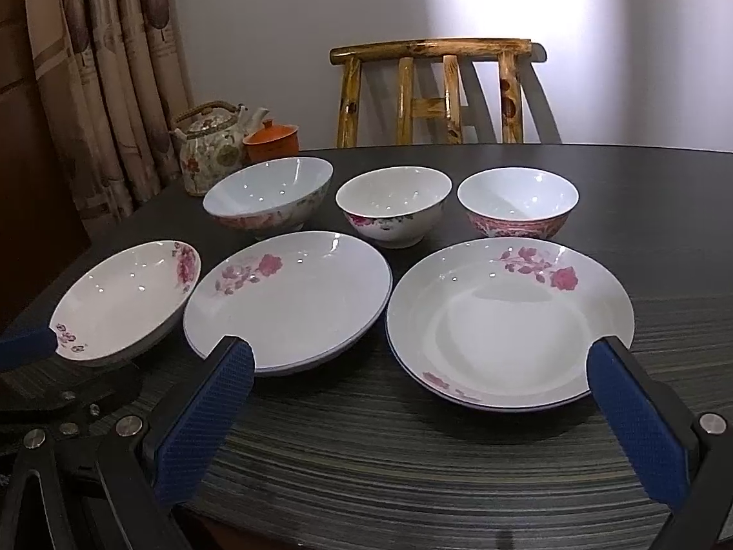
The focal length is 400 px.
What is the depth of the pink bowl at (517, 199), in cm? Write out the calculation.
Real size: about 10.8 cm
Edges: (458, 200), (576, 204)
Apparent size = sqrt((576 - 458)^2 + (204 - 200)^2) = 118 px
Depth = focal length * real size / apparent size = 400 * 10.8 / 118 = 36.6 cm
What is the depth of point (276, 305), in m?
0.313
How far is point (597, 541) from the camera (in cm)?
13.3
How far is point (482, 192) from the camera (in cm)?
38.6
